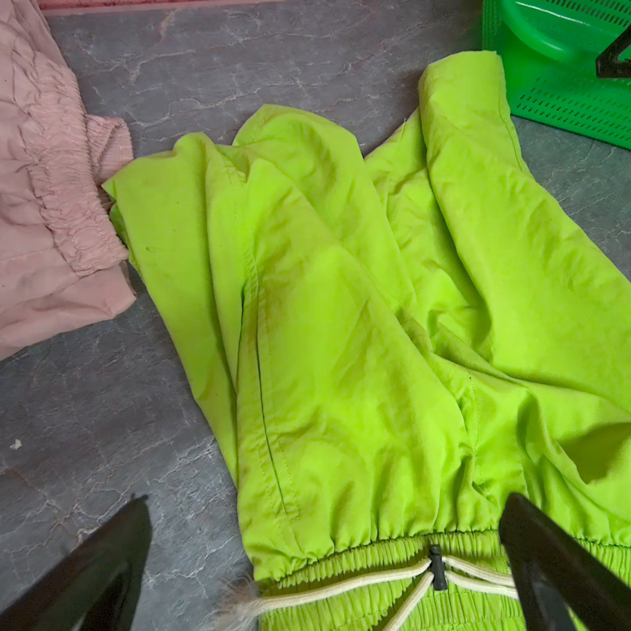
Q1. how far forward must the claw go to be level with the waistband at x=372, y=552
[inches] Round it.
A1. 3 in.

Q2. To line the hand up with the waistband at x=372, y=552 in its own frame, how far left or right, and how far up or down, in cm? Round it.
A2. Right 3 cm, down 14 cm.

